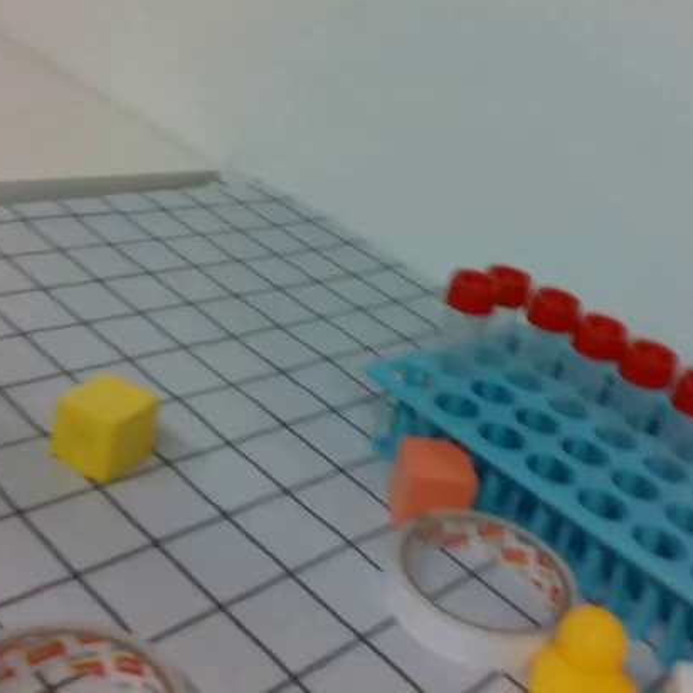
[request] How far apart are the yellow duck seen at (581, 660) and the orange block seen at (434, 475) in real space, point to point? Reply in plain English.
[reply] 96 mm
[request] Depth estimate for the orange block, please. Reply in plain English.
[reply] About 418 mm.
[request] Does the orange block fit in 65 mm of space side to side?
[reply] Yes
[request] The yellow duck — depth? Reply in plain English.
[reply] I'd say 353 mm.
